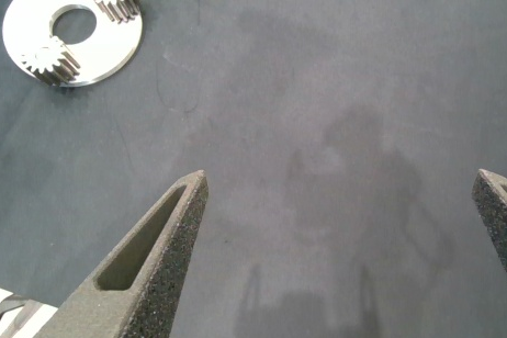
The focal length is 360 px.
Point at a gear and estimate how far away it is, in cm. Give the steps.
Position in the image: (51, 62)
Endpoints: (40, 47), (63, 83)
Apparent span = √((63 − 40)² + (83 − 47)²) = 43 px
Real span ≈ 4.0 cm
Distance from the camera = focal length × real span / apparent span = 360 × 4.0 / 43 = 33.5 cm
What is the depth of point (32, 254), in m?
0.332
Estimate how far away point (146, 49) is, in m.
0.383
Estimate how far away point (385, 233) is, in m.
0.347
